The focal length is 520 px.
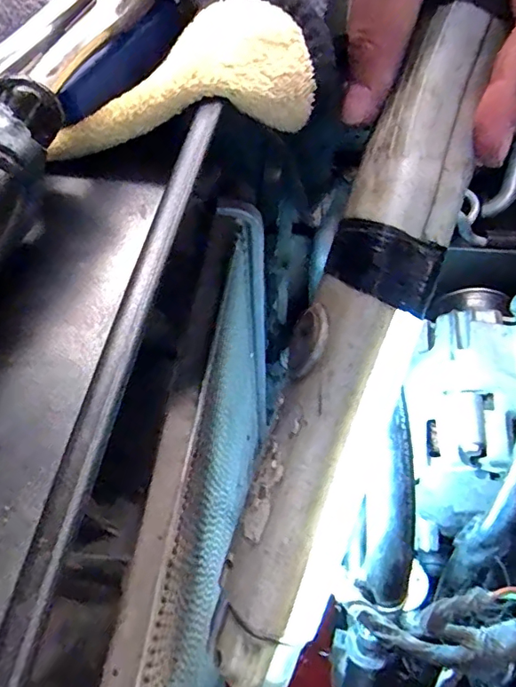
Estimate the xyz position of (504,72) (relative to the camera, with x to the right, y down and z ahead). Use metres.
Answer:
(0.090, -0.100, 0.185)

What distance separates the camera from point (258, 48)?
0.506 ft

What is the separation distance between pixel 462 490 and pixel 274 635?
13.3 centimetres

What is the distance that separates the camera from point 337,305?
0.207 m

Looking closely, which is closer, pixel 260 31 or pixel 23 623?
pixel 23 623

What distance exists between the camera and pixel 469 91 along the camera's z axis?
0.652 feet

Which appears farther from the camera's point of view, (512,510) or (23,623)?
(512,510)

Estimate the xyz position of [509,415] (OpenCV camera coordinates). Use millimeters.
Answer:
(134, 38, 278)

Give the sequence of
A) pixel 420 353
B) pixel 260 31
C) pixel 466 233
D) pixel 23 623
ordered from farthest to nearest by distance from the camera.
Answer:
pixel 466 233 → pixel 420 353 → pixel 260 31 → pixel 23 623

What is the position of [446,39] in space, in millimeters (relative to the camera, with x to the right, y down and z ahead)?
(76, -124, 204)

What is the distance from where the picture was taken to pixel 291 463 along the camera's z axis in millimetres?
206

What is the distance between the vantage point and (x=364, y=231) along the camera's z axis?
202 millimetres

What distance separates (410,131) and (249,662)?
21.6 cm

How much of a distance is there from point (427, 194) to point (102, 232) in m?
0.121

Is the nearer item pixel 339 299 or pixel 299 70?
pixel 299 70

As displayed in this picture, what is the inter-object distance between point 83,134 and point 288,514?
0.154m

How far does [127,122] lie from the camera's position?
0.160 m

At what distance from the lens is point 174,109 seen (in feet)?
0.511

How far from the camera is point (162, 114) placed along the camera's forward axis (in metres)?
0.157

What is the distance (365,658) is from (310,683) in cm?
60.7

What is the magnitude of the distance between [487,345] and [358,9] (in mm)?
191

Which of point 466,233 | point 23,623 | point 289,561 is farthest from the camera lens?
point 466,233

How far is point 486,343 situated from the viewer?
301mm
